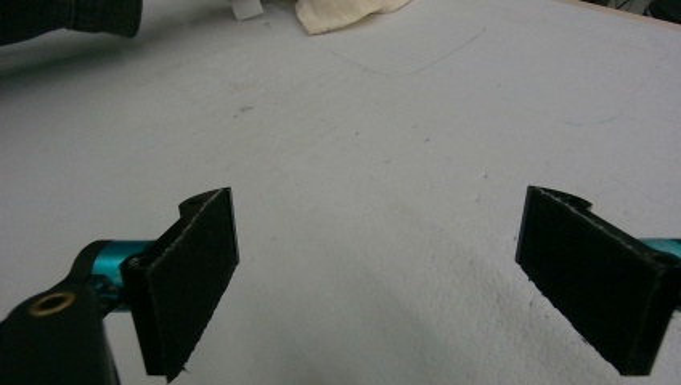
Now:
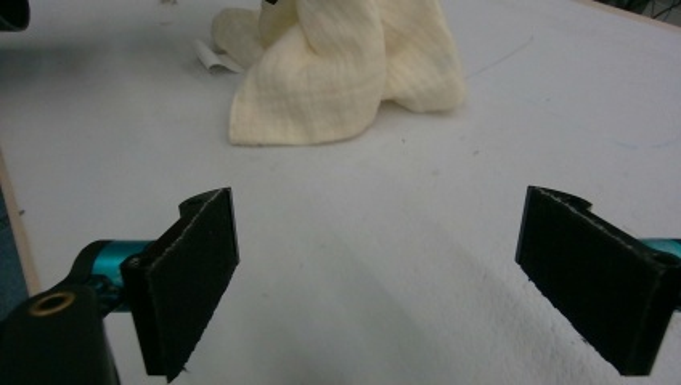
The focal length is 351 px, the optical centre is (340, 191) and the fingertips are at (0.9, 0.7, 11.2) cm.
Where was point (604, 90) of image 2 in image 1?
[553, 73]
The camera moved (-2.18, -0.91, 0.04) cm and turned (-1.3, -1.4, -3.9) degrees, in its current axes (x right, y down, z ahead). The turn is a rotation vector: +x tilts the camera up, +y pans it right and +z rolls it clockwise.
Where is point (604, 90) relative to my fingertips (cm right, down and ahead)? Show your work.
Match in image 1: (553, 73)
Lens distortion: small
Corrected for the turn = (553, 73) rotated by (1.3, 1.4, 3.9) degrees = (575, 78)
Disparity in x = 575 - 604 = -29 px
Pixels from centre = 575 - 340 = 235 px
Depth = (focal length * move right - pixels from centre * move ahead) / disparity = (351 * (-2.18) - 235 * 0.04) / (-29) = (-765.18 - 9.4) / (-29) = -774.58 / (-29) = 26.7 cm
Right of the camera ≈ 20.4 cm
Down from the camera ≈ -7.8 cm
Offset = (right, down, depth) - fingertips = (20.4, -7.8, 26.7) - (0.9, 0.7, 11.2) = (19.5, -8.5, 15.5) cm
Between the fingers? no
